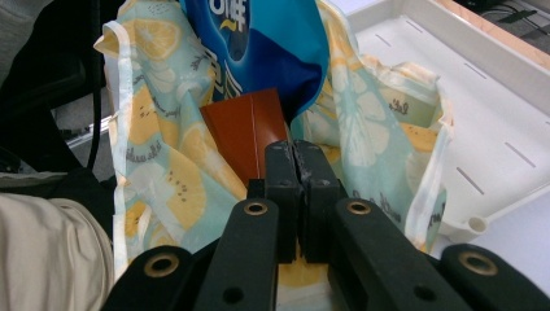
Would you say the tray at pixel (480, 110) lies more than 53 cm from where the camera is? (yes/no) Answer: no
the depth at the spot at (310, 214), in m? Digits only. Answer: 0.083
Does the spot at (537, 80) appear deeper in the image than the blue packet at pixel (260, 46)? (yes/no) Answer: yes
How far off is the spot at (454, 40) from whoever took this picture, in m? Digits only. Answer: 0.381
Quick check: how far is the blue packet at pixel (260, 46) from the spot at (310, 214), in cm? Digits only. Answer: 10.6
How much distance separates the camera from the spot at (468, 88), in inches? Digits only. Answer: 13.7
